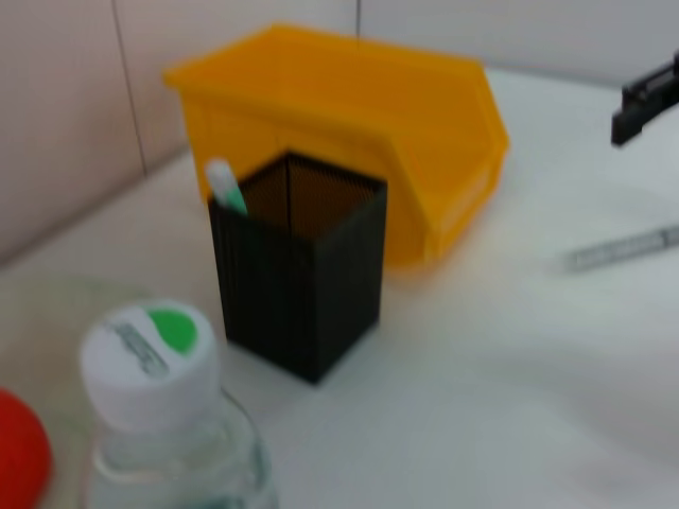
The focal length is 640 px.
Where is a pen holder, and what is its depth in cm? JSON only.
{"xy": [302, 265], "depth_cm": 32.4}
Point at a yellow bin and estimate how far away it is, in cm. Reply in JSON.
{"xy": [340, 127], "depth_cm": 39.9}
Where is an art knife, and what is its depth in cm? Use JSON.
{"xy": [620, 249], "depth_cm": 47.0}
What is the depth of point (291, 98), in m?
0.57
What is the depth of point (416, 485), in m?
0.33
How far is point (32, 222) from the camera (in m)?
0.49
